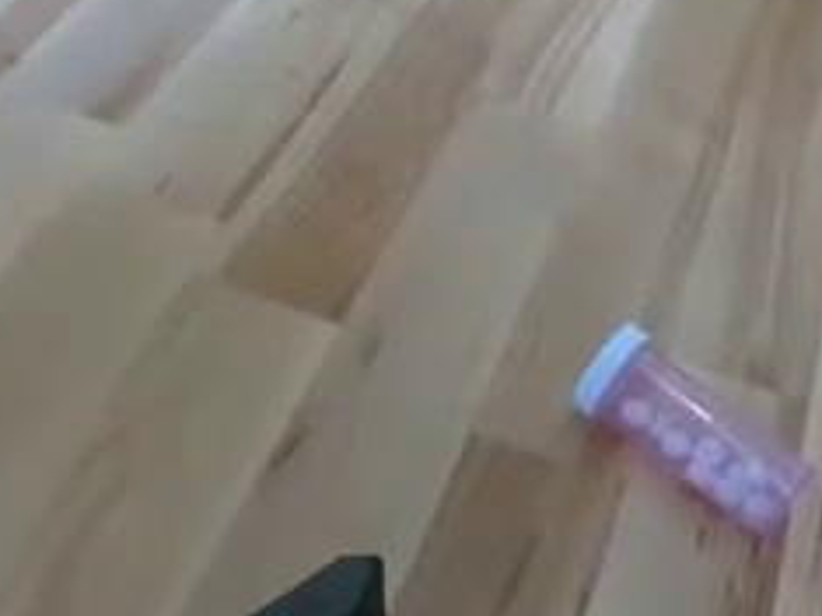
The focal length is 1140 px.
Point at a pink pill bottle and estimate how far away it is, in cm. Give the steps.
Pixel: (638, 393)
Endpoints: (596, 359), (790, 515)
Apparent size = sqrt((790 - 596)^2 + (515 - 359)^2) = 249 px
True size: about 6.5 cm
Depth = focal length * true size / apparent size = 1140 * 6.5 / 249 = 29.8 cm
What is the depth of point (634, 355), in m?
0.30
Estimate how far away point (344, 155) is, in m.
0.35
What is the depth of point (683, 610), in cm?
27.9
